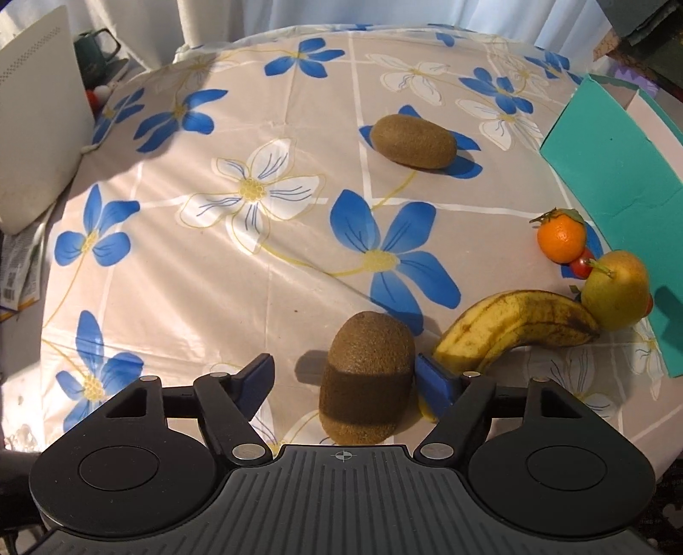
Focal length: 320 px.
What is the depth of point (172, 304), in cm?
18.9
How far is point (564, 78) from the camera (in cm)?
36.7
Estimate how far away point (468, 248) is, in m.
0.217
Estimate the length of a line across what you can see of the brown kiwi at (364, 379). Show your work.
Actual size ≈ 4.5 cm
Edge pixels: (324, 371), (411, 389)
Size in the image = √((411 - 324)² + (389 - 371)²) = 89 px
